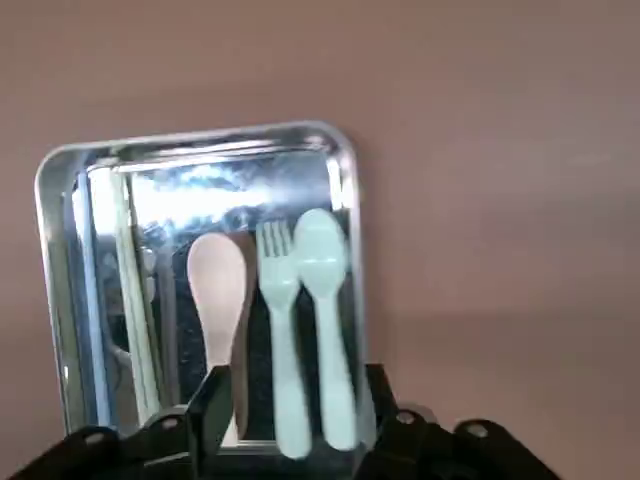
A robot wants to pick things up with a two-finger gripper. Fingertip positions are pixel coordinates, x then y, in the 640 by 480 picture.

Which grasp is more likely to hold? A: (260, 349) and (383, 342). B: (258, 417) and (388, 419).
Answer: A

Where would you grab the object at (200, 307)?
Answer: [[255, 336], [387, 338]]

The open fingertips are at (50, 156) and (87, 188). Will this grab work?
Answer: Yes

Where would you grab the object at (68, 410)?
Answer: [[46, 312], [93, 256]]

